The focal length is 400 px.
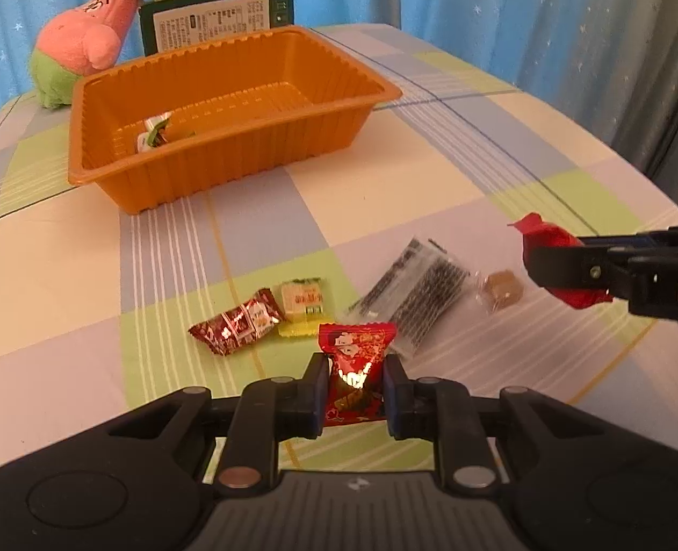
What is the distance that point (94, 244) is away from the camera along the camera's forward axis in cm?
26.8

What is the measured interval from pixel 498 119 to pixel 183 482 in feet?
1.558

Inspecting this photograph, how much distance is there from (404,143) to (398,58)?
0.877 feet

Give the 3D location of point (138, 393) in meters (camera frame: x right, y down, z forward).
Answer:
(-0.111, 0.065, 0.195)

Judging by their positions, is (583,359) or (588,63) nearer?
(583,359)

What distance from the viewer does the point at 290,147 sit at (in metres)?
0.317

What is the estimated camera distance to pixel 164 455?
2.53 inches

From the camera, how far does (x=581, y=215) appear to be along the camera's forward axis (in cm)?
30.8

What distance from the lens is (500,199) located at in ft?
1.042

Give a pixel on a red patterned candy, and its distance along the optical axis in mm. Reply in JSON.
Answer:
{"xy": [354, 359], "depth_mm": 148}

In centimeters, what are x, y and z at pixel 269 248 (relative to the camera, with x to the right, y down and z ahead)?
(-4.8, -1.9, 27.1)

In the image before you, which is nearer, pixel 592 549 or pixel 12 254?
pixel 592 549

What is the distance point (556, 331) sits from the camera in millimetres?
228

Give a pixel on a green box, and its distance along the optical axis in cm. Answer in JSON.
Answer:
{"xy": [217, 19], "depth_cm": 41.5}

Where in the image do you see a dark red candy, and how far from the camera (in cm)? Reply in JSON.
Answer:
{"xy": [235, 327], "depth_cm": 20.8}

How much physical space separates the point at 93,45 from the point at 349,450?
54.1 cm

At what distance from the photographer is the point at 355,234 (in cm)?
28.3

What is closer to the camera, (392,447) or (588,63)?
(392,447)

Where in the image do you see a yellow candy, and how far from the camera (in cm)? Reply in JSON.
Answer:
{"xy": [305, 301], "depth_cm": 22.7}

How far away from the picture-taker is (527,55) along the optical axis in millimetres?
868

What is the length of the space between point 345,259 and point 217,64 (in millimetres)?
292

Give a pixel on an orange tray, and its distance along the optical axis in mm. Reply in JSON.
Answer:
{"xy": [239, 160], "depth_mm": 299}

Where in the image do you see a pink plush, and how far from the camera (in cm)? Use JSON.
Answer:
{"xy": [84, 35], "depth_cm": 38.6}
